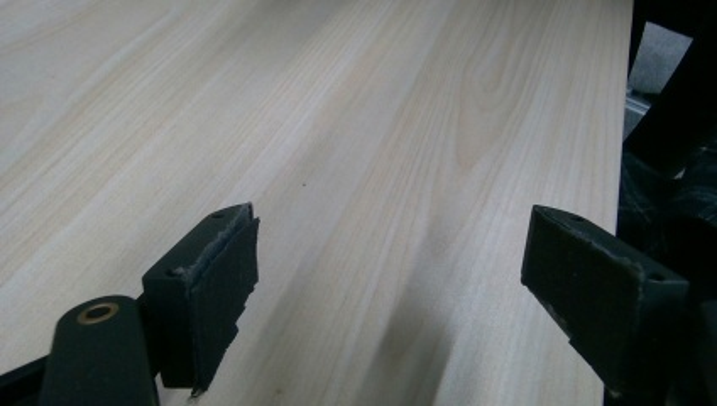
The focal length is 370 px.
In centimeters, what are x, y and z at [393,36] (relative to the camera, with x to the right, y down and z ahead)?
(1.8, -8.8, 19.4)

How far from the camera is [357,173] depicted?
0.151 m

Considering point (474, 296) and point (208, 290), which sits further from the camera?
point (474, 296)

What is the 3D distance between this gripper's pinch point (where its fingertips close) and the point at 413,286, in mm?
31

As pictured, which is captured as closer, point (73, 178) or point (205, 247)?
point (205, 247)

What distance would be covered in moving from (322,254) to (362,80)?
0.090 metres

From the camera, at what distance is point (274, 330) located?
0.119m

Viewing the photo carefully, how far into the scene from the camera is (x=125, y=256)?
124 millimetres

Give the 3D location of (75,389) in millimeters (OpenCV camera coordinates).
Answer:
(-37, 24, 47)

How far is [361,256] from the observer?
13.5 cm

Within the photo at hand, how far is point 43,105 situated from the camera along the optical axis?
0.146 meters

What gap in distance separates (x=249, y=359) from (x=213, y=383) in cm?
1.2

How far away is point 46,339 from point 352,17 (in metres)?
0.188

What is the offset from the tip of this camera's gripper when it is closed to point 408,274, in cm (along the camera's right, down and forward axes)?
(0.9, 1.9, 2.1)

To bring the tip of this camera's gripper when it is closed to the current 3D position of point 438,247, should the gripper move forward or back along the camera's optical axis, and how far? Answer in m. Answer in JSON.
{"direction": "forward", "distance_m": 0.027}

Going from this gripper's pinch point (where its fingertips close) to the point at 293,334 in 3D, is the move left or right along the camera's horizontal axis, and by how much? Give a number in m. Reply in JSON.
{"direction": "left", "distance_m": 0.031}

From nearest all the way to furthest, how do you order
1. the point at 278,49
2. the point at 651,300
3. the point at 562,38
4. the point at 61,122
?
the point at 651,300, the point at 61,122, the point at 278,49, the point at 562,38

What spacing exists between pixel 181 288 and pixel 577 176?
0.552 ft

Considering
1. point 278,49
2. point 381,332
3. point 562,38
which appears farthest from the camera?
point 562,38

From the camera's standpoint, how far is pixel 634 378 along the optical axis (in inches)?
2.53

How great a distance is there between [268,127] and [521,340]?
5.04 inches

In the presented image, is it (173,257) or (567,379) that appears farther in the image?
(567,379)

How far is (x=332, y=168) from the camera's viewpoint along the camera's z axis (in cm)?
15.1

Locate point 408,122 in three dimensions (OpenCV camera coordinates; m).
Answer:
(0.023, -0.037, 0.167)

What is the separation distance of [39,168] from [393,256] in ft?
0.440

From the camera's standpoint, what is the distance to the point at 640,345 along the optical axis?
0.207 ft

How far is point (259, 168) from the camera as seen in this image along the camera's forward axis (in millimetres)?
146
